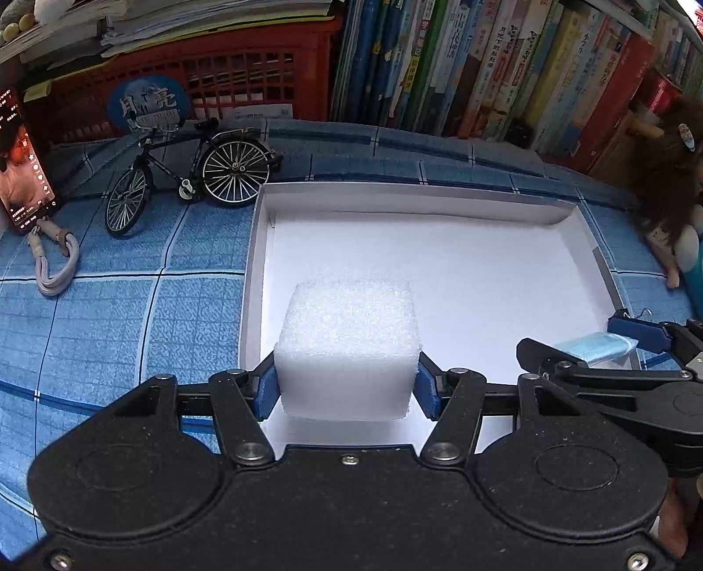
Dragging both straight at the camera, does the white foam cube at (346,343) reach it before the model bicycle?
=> yes
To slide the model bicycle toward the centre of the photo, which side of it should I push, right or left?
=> left
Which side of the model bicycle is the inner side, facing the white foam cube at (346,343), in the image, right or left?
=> right
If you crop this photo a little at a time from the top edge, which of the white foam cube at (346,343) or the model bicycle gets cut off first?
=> the model bicycle
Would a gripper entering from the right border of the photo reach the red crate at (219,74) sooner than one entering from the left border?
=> no
